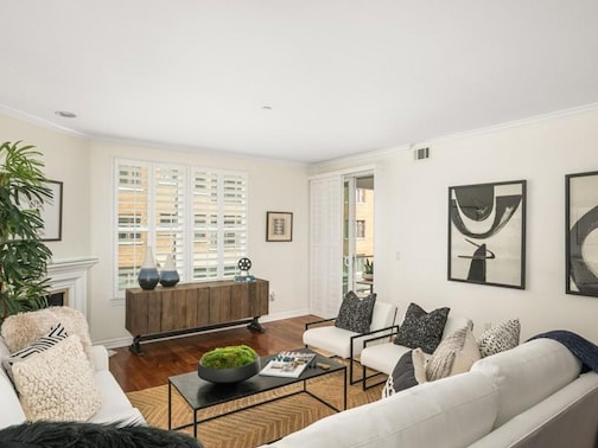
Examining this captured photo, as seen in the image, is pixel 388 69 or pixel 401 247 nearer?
pixel 388 69

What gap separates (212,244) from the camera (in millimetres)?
5334

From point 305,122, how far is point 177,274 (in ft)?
8.08

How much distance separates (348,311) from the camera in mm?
3845

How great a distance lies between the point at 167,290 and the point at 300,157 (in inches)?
104

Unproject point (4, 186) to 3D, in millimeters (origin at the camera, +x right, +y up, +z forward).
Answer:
(-2060, 259, 2743)

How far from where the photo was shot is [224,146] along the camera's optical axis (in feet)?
16.3

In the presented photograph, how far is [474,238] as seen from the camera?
12.8 ft

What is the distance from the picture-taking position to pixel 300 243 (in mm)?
6160

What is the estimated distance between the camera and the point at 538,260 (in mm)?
3405

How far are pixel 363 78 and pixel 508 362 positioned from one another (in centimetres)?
206

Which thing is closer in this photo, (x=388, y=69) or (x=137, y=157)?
(x=388, y=69)

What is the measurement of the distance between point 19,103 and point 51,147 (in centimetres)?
71

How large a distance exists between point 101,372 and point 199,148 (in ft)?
10.6

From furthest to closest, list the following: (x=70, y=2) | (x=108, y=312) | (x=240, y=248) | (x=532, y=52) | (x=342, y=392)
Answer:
(x=240, y=248)
(x=108, y=312)
(x=342, y=392)
(x=532, y=52)
(x=70, y=2)

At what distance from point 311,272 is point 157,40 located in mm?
4460

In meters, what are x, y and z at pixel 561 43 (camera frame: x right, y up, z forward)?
(1.53, 1.05, 2.09)

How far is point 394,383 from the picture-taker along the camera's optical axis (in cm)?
174

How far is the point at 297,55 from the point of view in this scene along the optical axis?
234 centimetres

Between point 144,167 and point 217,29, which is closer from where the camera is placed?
point 217,29

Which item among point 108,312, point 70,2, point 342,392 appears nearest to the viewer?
point 70,2

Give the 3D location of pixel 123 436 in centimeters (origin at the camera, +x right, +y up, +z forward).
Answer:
(-42, -52, 92)

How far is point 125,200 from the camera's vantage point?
15.4 feet
